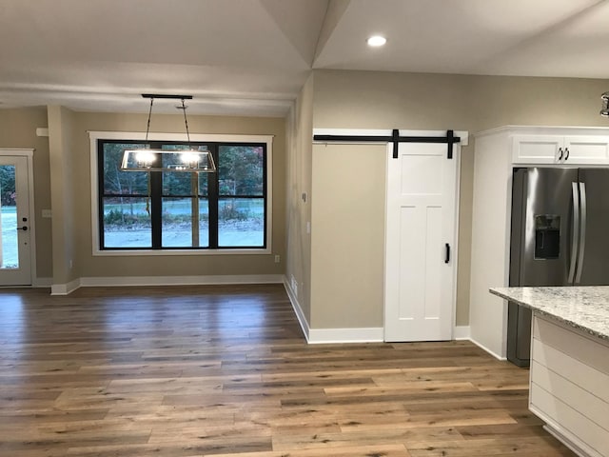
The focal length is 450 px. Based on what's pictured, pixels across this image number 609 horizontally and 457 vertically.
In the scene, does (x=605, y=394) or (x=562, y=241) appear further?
(x=562, y=241)

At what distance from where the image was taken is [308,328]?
4480 millimetres

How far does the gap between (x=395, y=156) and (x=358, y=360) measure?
1.92m

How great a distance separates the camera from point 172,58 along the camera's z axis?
13.3ft

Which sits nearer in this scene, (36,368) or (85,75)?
(36,368)

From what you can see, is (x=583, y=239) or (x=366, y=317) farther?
(x=366, y=317)

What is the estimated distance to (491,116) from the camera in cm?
446

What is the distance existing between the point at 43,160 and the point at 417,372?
6130 mm

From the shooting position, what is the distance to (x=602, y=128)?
3963 mm

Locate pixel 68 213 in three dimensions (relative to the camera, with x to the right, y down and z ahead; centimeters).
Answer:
(-344, -22, 662)

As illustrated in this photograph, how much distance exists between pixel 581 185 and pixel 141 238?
604 centimetres

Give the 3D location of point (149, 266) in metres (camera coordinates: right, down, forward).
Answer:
(-2.45, 0.59, 7.18)

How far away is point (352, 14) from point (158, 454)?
290 centimetres

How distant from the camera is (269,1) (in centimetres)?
351

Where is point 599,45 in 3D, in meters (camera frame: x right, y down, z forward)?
(2.29, -1.42, 3.52)

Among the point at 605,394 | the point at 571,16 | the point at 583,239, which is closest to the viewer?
the point at 605,394

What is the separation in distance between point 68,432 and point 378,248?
292 centimetres

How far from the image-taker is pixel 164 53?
13.1 feet

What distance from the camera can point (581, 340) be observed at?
238 cm

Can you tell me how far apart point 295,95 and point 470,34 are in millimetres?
2604

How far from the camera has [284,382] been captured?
3.54 meters

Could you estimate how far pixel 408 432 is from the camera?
281cm

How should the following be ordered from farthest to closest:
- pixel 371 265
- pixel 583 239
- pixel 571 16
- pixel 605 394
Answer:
pixel 371 265
pixel 583 239
pixel 571 16
pixel 605 394
